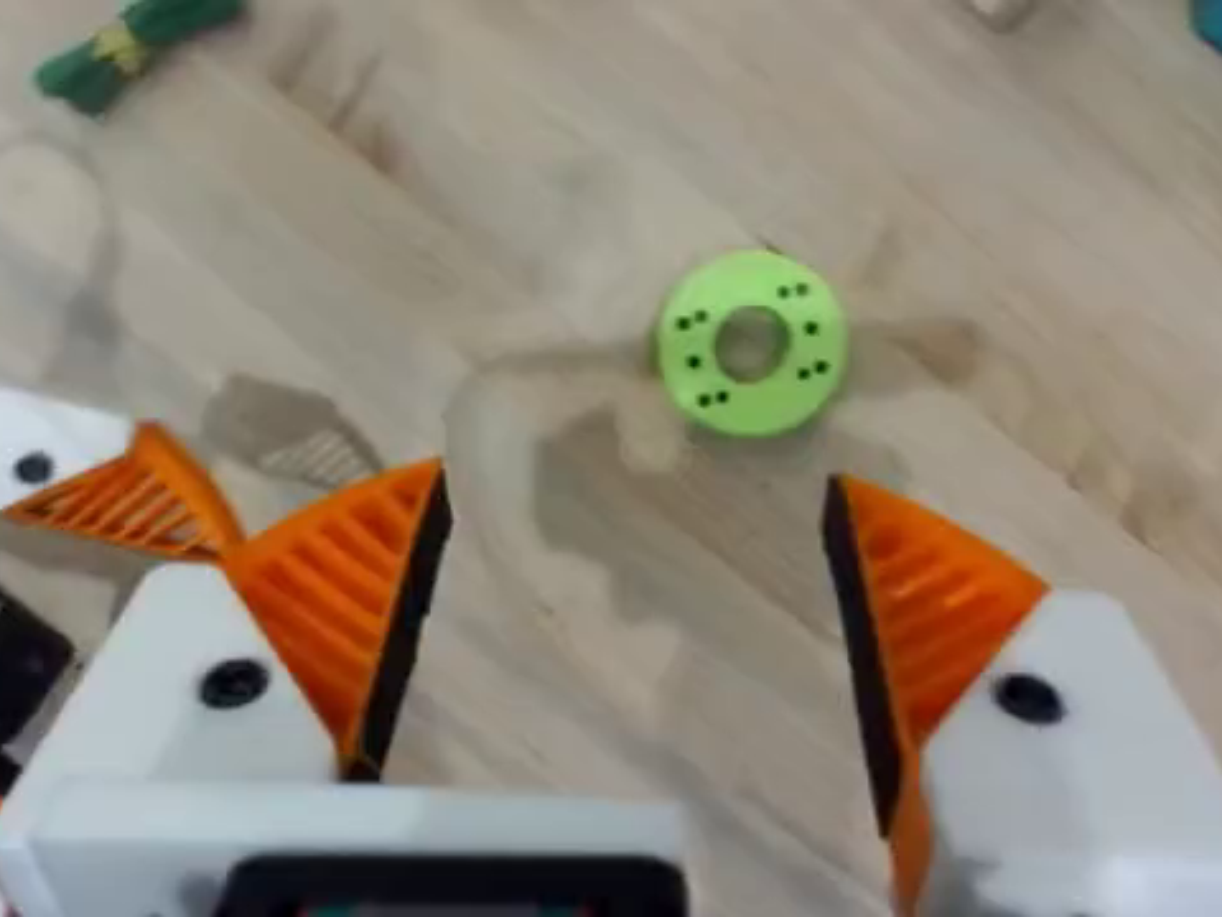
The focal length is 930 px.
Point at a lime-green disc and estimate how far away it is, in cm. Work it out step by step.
Location: (754, 278)
Edges: (658, 343), (846, 343)
Apparent size = 846 − 658 = 188 px
Real size ≈ 8.9 cm
Distance = focal length × real size / apparent size = 930 × 8.9 / 188 = 44.0 cm
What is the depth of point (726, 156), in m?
0.453
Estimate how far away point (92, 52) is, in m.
0.433
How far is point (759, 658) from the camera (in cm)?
47.4
